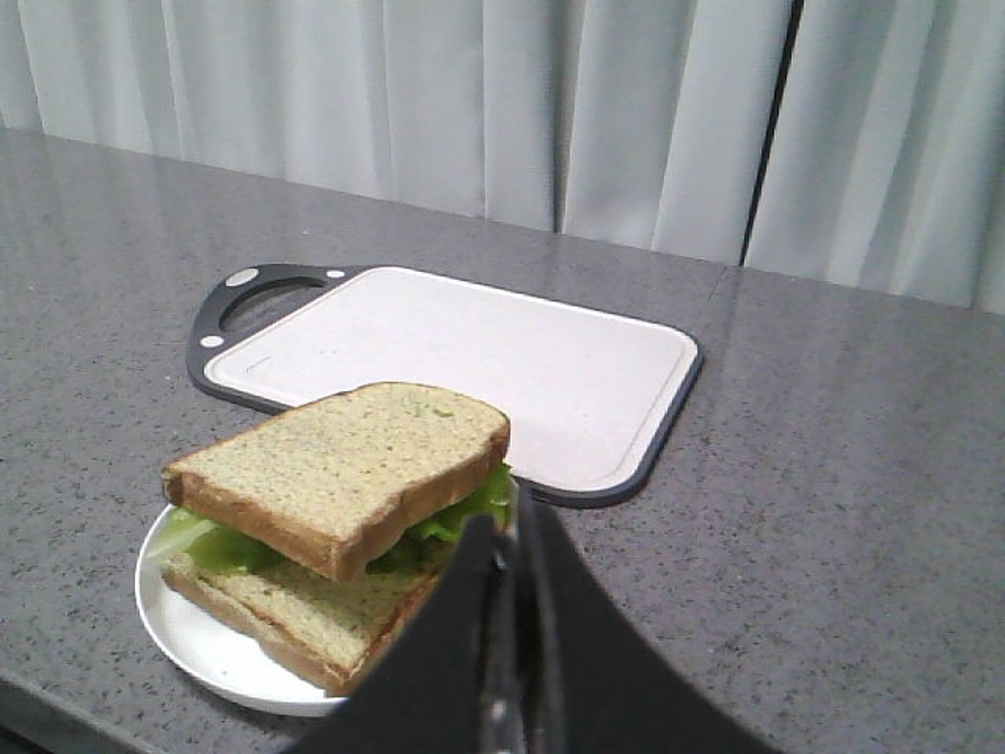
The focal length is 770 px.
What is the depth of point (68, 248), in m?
0.722
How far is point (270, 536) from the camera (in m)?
0.310
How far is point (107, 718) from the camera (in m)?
0.303
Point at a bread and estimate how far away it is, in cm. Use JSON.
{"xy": [330, 479], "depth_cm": 33.1}
